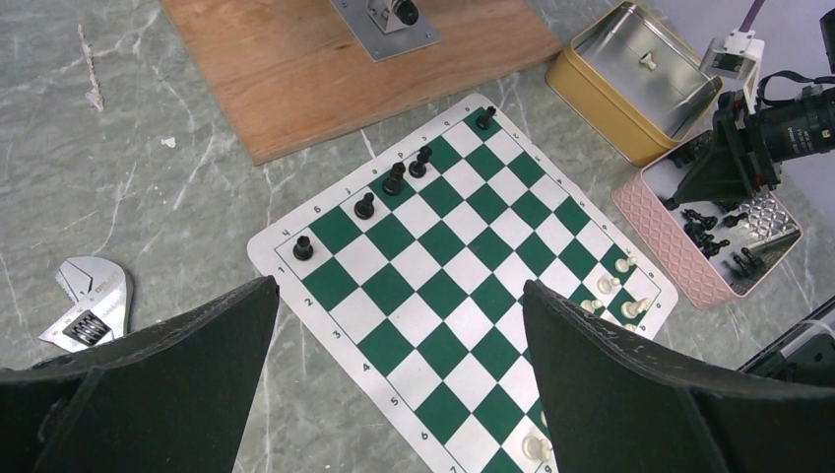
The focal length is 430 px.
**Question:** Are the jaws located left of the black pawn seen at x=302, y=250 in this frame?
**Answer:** No.

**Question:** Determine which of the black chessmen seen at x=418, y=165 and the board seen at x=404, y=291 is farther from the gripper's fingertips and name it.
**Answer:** black chessmen

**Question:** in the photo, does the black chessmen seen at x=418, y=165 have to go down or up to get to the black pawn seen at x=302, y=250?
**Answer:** down

